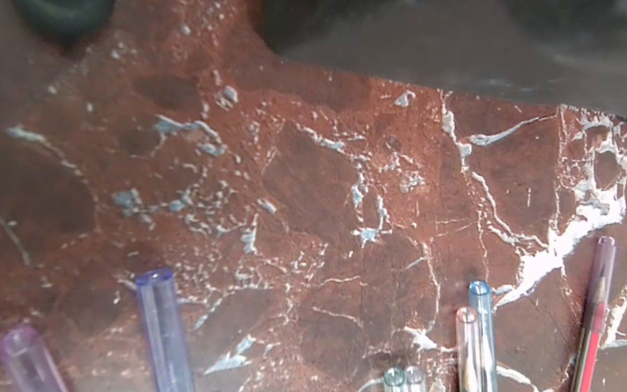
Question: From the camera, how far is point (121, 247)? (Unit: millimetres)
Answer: approx. 129 millimetres

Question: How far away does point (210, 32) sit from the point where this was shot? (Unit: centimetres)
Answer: approx. 13.5 centimetres

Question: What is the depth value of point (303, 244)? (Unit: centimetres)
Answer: approx. 15.5 centimetres

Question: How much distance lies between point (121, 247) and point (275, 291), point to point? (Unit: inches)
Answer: approx. 1.9 inches

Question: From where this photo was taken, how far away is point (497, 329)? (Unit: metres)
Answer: approx. 0.205 metres

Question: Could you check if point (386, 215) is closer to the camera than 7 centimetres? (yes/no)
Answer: no

